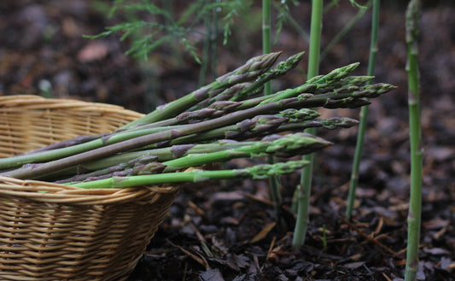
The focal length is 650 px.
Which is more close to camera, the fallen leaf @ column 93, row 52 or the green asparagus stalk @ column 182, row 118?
The closer one is the green asparagus stalk.
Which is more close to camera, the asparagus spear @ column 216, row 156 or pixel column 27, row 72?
The closer one is the asparagus spear @ column 216, row 156.
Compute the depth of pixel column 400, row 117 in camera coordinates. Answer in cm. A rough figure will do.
Somewhere near 77 centimetres.
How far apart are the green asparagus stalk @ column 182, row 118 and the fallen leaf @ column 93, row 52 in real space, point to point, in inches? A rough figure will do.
17 inches or so.
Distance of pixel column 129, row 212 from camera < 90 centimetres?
yes
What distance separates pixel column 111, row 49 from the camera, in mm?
The depth is 839 millimetres.
